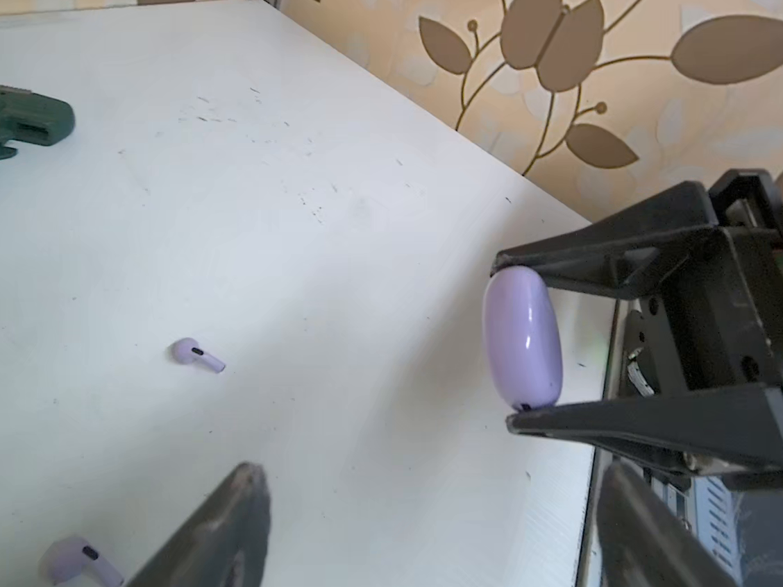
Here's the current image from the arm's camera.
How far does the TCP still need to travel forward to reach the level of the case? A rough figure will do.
6 centimeters

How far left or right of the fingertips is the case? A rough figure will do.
right 3 centimeters

